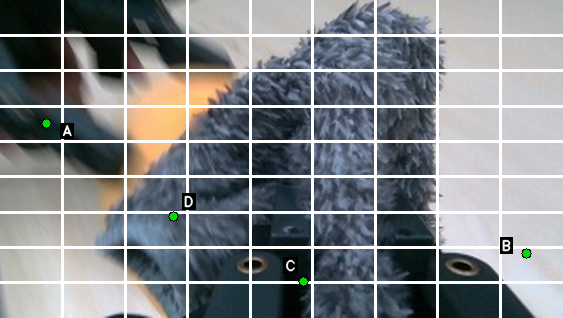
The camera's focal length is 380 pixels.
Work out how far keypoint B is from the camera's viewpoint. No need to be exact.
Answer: Approximately 20 cm.
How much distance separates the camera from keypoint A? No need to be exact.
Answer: Around 14 cm.
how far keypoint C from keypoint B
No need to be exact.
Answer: That's roughly 18 cm.
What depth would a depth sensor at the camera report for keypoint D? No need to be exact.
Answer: That's 9 cm.
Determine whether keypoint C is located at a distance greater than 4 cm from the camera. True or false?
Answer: true
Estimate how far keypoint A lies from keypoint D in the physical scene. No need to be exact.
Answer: My estimate is 9 cm.
